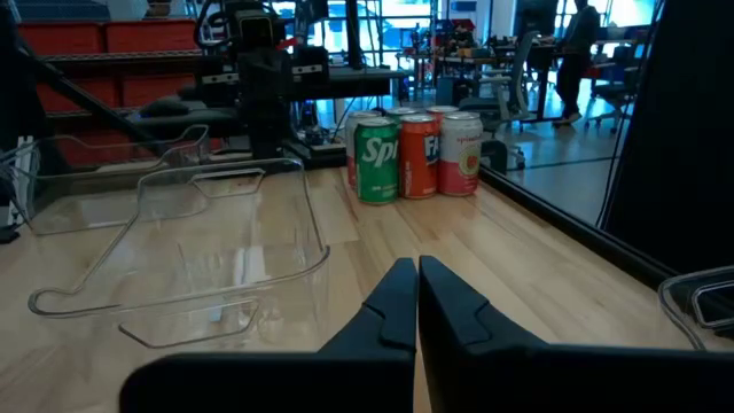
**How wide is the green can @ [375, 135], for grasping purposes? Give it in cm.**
I'd estimate 6.1 cm.

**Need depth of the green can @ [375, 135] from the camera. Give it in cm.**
Around 52.1 cm.

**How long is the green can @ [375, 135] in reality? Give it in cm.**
close to 12.4 cm

